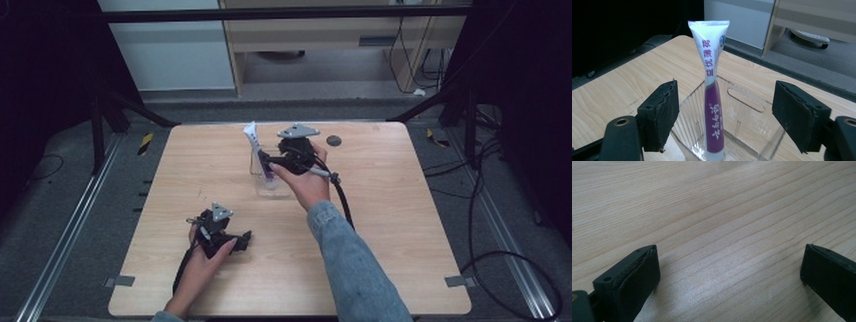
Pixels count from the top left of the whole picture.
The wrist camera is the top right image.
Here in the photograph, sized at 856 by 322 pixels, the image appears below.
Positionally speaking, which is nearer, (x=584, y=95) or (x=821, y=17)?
(x=584, y=95)

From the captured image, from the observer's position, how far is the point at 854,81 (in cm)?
117.2

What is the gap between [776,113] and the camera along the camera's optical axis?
97 millimetres

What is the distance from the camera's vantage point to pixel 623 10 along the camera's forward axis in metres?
1.215

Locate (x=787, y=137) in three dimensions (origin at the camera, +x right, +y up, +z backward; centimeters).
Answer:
(12.8, -10.0, -25.2)

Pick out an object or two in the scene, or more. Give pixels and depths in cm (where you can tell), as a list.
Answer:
- clear plastic container [746,110]
- toothpaste tube [713,100]: 17.0 cm

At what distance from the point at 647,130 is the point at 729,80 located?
30.4 cm

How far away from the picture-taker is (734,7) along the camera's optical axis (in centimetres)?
135.9

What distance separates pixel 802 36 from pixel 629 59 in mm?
1795

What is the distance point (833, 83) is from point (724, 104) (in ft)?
4.387

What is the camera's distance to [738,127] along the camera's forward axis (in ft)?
0.756

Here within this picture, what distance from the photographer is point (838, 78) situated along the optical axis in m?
1.209

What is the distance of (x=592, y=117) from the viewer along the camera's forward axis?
0.946 ft

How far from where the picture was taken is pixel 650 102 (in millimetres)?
70

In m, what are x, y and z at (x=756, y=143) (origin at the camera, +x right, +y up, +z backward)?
(0.069, -0.101, -0.233)

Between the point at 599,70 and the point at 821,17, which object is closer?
the point at 821,17

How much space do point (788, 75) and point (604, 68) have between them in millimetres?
1683
